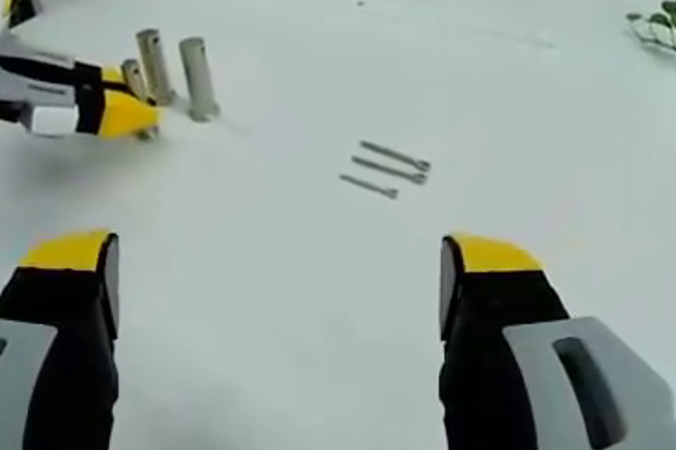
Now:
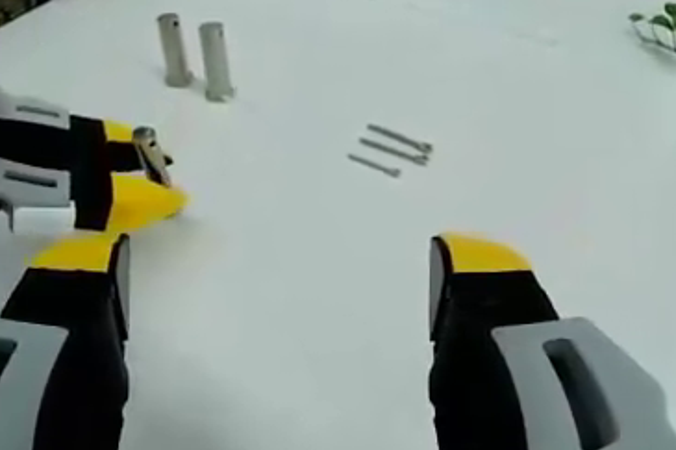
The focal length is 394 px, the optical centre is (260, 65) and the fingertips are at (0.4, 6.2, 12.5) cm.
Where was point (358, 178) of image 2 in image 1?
[352, 198]
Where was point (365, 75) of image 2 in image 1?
[356, 87]
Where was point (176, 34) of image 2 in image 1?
[157, 51]
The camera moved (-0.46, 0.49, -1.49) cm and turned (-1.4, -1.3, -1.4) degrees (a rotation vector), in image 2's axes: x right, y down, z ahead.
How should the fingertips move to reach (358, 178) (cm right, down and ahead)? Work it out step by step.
In image 1: (352, 198)
Lens distortion: too large to triangulate
Depth by eye ≈ 24.2 cm
Right of the camera ≈ 6.4 cm
Down from the camera ≈ 7.3 cm
From the fingertips = (right, down, depth) − fingertips = (6.4, 7.3, 24.2) − (0.4, 6.2, 12.5) = (6.0, 1.1, 11.7) cm
Would the fingertips close on that exact spot? no
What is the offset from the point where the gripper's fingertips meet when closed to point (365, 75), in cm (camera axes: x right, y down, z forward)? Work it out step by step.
In image 1: (356, 87)
Lens distortion: small
Without the rotation = (356, 87) rotated by (1.4, 1.3, 1.4) degrees = (365, 80)
Parallax in y = 80 − 75 = 5 px, too small to triangulate
Depth by eye ≈ 34.7 cm
Right of the camera ≈ 9.5 cm
Down from the camera ≈ 0.9 cm
From the fingertips = (right, down, depth) − fingertips = (9.5, 0.9, 34.7) − (0.4, 6.2, 12.5) = (9.1, -5.3, 22.2) cm
Would the fingertips close on that exact spot? no
